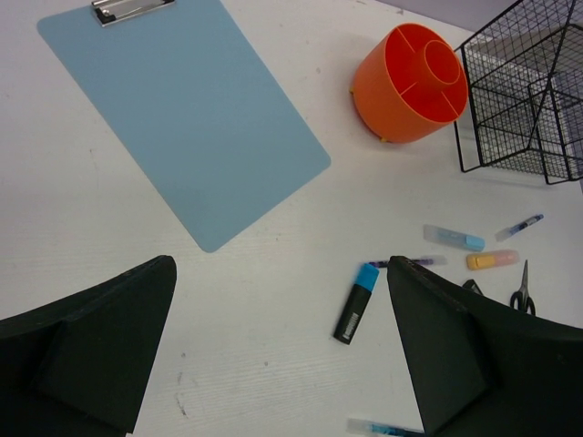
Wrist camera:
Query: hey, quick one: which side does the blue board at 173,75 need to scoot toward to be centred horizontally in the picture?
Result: right
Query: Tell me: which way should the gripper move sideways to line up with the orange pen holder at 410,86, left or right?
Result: right
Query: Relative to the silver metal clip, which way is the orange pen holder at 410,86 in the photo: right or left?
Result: right
